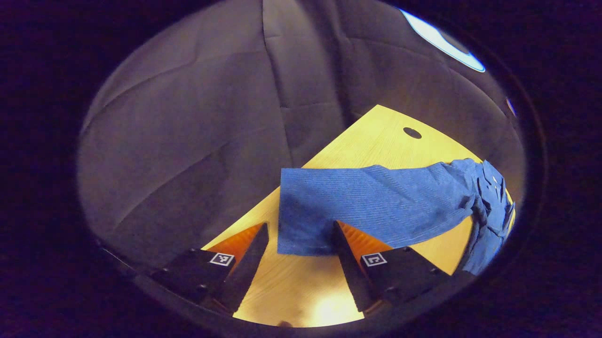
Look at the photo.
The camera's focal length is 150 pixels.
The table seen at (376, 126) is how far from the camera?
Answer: It's roughly 32.2 centimeters from the lens.
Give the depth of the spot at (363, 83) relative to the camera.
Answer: Close to 39.3 centimeters.
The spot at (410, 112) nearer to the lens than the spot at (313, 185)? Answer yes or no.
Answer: no
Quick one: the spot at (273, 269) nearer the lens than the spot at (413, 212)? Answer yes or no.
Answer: yes
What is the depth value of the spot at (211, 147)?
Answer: Close to 39.8 centimeters.
